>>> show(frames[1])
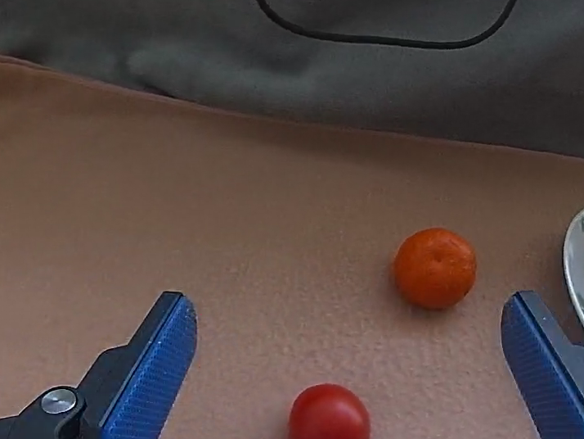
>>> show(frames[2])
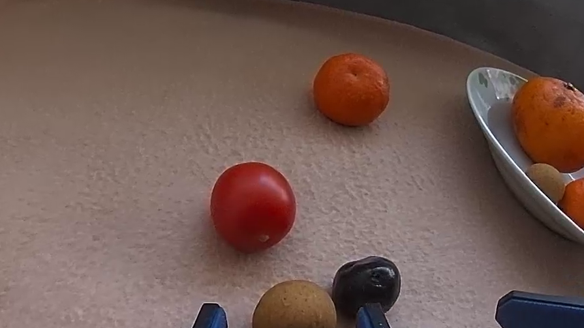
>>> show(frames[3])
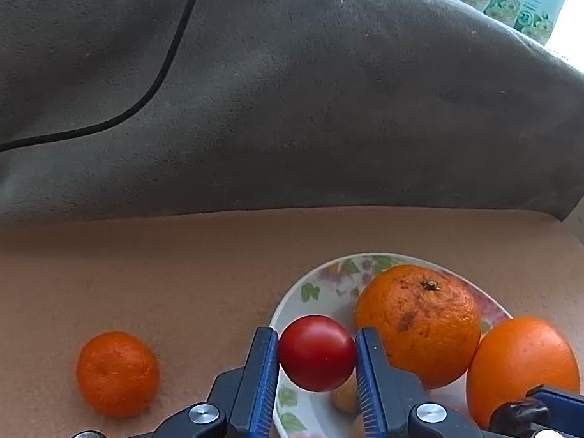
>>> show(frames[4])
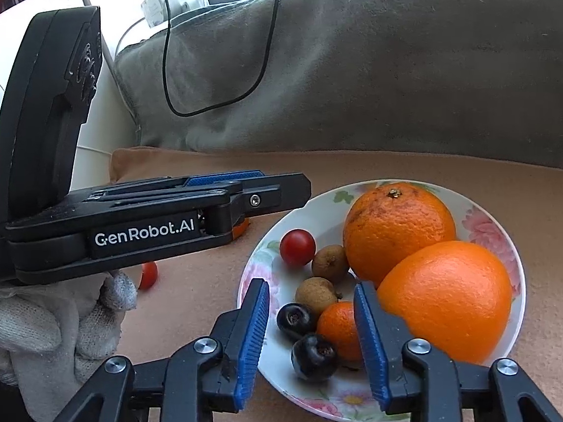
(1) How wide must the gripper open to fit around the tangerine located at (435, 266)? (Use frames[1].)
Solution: 4.2 cm
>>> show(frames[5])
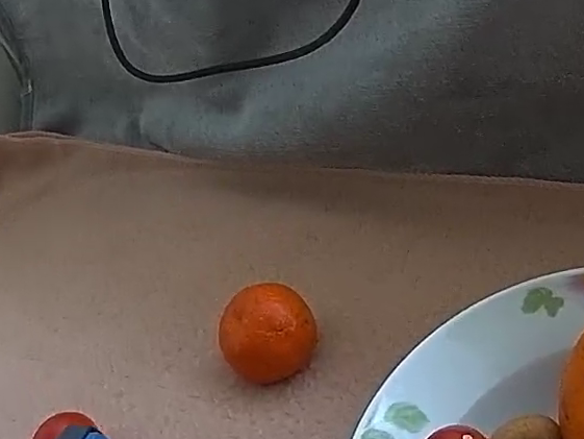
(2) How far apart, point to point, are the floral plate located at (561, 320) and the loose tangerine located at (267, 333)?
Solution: 11.2 cm
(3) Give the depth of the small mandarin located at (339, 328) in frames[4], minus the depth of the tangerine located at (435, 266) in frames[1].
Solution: -8.8 cm
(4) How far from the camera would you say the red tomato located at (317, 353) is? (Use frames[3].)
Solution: 11.0 cm
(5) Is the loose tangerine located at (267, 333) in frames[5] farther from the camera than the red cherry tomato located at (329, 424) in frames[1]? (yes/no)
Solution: Yes
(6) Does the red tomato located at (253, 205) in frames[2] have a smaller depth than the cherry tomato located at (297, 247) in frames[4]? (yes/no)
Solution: Yes
